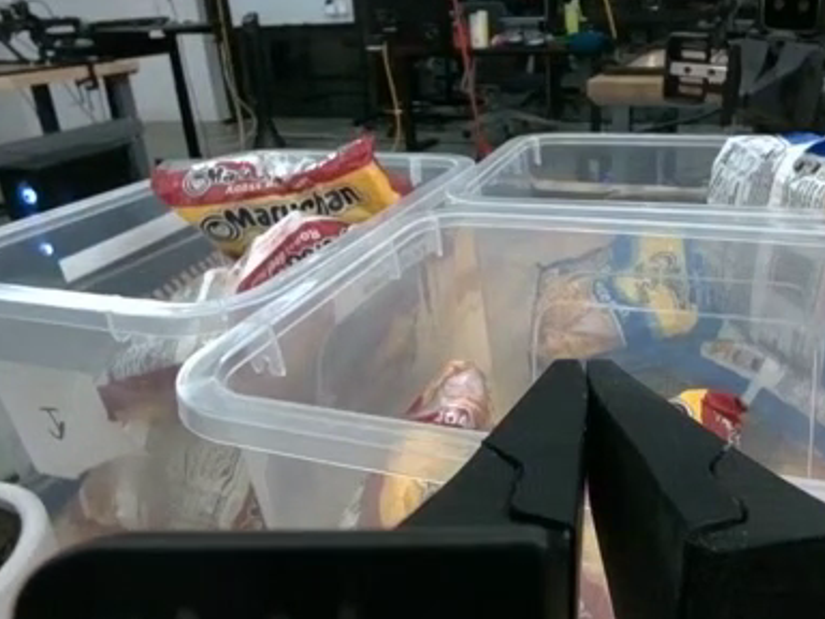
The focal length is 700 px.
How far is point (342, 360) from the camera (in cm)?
27.4
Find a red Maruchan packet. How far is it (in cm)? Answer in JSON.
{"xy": [235, 192], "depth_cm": 38.0}
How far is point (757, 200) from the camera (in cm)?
35.4
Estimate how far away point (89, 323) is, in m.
0.262
